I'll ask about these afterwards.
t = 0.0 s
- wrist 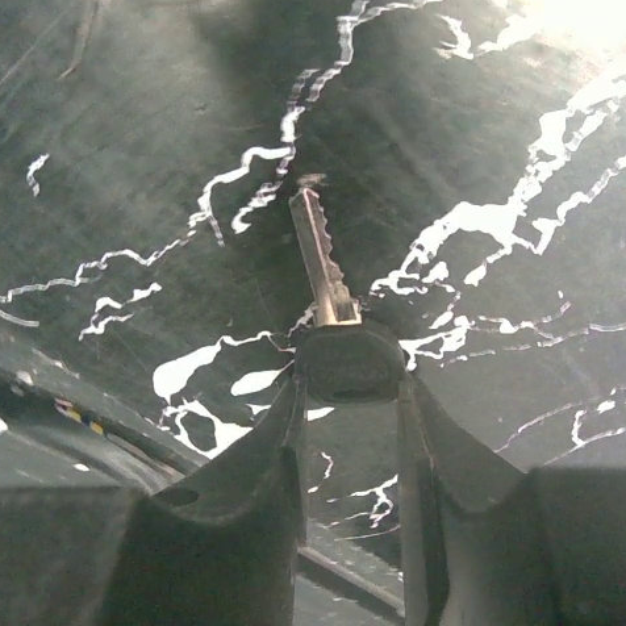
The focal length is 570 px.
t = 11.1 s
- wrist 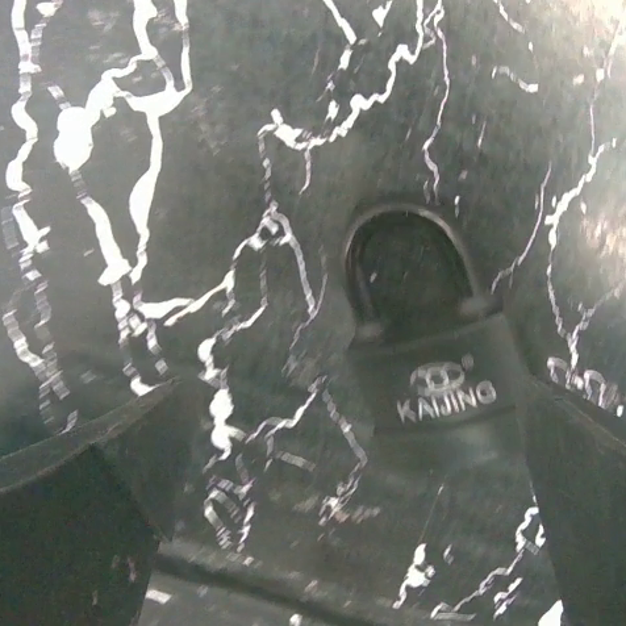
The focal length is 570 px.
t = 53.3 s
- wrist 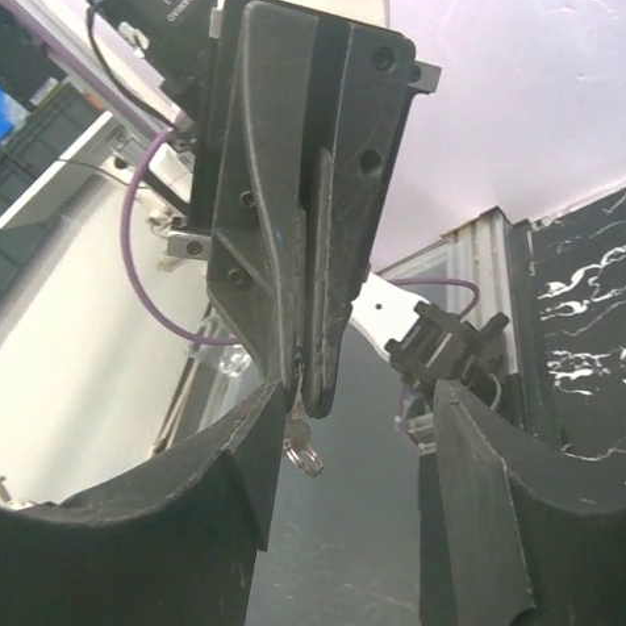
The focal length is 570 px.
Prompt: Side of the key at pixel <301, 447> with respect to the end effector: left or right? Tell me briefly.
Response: Relative to the end effector, the key at pixel <301, 447> falls on the left.

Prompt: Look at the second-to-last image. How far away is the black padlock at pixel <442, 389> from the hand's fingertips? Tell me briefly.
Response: The distance from the fingertips to the black padlock at pixel <442, 389> is 4.0 centimeters.

